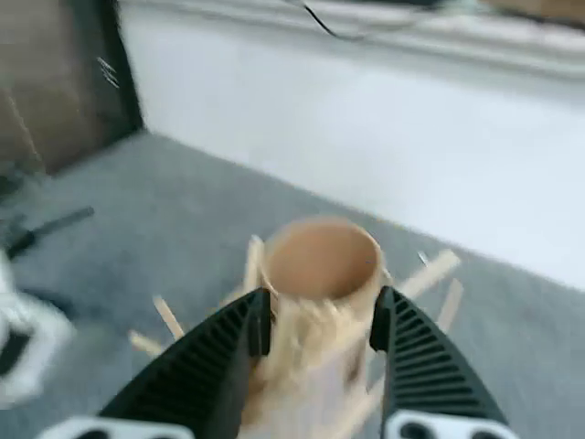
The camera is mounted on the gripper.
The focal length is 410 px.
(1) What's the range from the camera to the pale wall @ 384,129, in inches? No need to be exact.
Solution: 20 inches
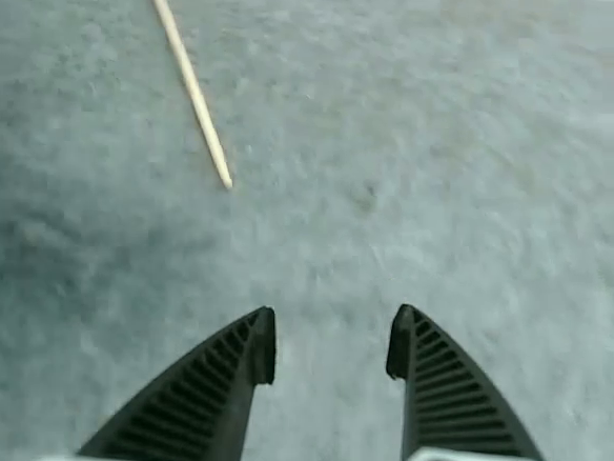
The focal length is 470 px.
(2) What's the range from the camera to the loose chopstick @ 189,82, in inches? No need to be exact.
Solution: 10 inches
